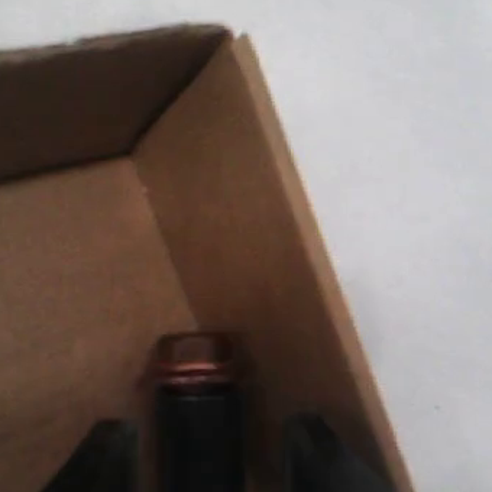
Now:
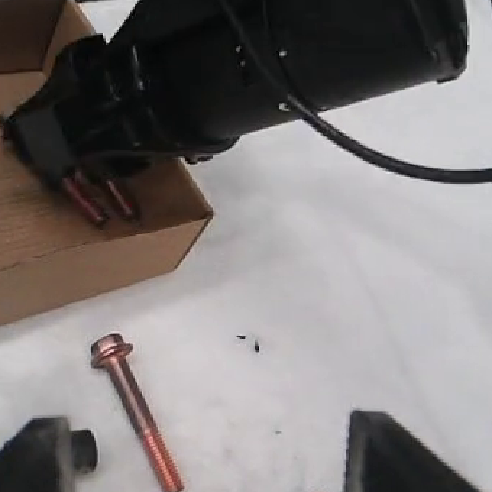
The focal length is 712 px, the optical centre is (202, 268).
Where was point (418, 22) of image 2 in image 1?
out of view
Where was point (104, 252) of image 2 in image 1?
out of view
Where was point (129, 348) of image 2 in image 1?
out of view
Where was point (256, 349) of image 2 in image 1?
out of view
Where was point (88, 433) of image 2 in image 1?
out of view
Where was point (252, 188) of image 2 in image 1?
out of view
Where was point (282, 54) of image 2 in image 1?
out of view
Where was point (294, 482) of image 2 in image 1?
out of view
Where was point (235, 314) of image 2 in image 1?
out of view
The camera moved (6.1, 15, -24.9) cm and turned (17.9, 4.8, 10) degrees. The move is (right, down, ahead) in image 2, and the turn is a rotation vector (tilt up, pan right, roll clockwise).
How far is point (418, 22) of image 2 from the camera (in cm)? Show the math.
In image 1: out of view, so can't triangulate
Depth by eye ≈ 21.5 cm
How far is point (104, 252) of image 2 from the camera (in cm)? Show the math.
In image 1: out of view, so can't triangulate
Depth by eye ≈ 29.8 cm
